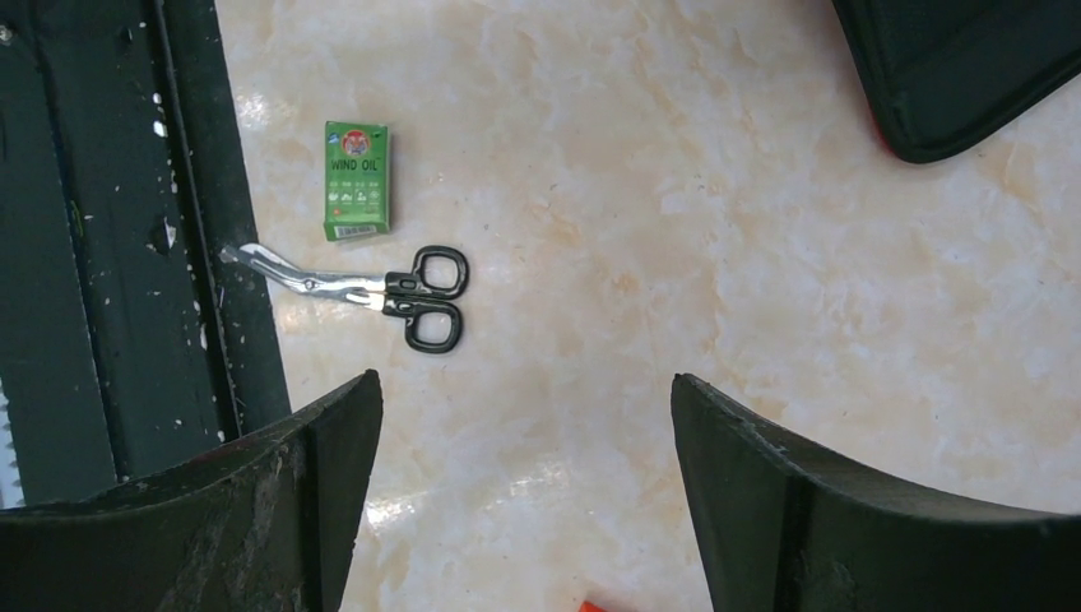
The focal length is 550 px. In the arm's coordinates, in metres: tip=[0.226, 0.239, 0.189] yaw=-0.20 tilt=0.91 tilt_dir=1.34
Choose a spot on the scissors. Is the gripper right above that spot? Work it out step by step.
Scissors: pixel (395, 293)
Where the gripper would land: (517, 358)
Error right in the picture ≈ -0.072 m
Error up in the picture ≈ 0.036 m
Picture right, in the arm's axes = (cos(yaw), sin(yaw)) = (cos(-0.20), sin(-0.20)) = (0.980, -0.199)
Picture up, in the arm's axes = (-sin(yaw), cos(yaw)) = (0.199, 0.980)
Move = error right * picture right + error up * picture up = -0.072 * (0.980, -0.199) + 0.036 * (0.199, 0.980) = (-0.063, 0.050) m
New position = tip + move = (0.226, 0.239) + (-0.063, 0.050) = (0.163, 0.289) m
Distance to move = sqrt((-0.063)^2 + 0.050^2) = 0.080 m
Lined up (within 0.02 m)? 0.080 >= 0.02, so no
